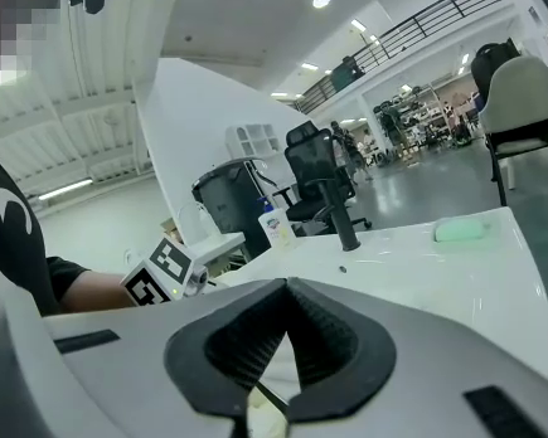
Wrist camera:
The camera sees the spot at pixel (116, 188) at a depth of 3.94 metres.
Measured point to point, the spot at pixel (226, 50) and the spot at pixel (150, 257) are 7.08 metres apart.
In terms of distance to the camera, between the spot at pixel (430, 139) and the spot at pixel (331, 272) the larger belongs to the spot at pixel (430, 139).
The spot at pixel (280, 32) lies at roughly 4.30 metres from the camera.
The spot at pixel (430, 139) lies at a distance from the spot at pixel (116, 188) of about 8.07 metres.
